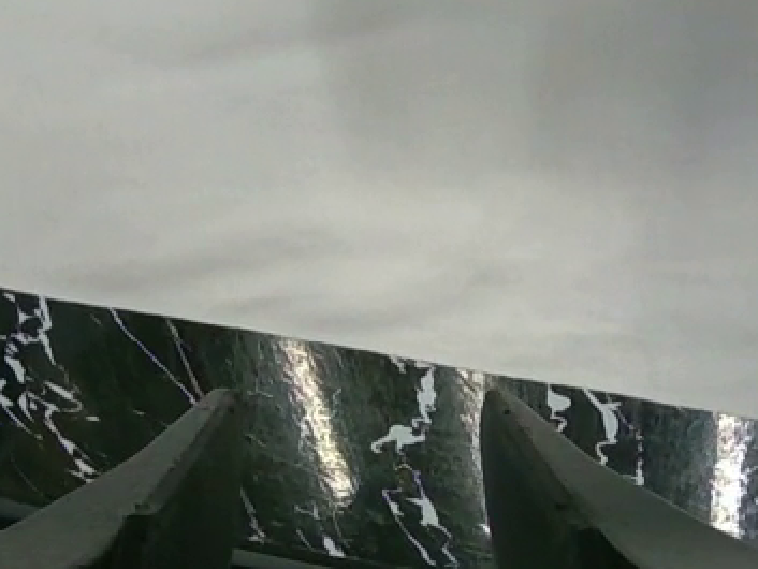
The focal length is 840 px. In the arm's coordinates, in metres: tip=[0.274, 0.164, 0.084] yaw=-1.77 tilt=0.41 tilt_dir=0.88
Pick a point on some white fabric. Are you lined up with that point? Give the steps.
White fabric: at (683, 129)
Going straight down, the gripper lands at: (472, 195)
Gap right in the picture: about 0.043 m
Gap up in the picture: about 0.026 m
Picture right, in the arm's axes = (cos(yaw), sin(yaw)) = (cos(-1.77), sin(-1.77)) = (-0.198, -0.980)
Picture up, in the arm's axes = (-sin(yaw), cos(yaw)) = (0.980, -0.198)
Move = gap right * picture right + gap up * picture up = 0.043 * (-0.198, -0.980) + 0.026 * (0.980, -0.198) = (0.017, -0.047) m
Goal = tip + move = (0.274, 0.164) + (0.017, -0.047) = (0.291, 0.117) m
Distance to move = sqrt(0.017^2 + (-0.047)^2) = 0.050 m
Lined up (within 0.02 m)? 0.050 >= 0.02, so no
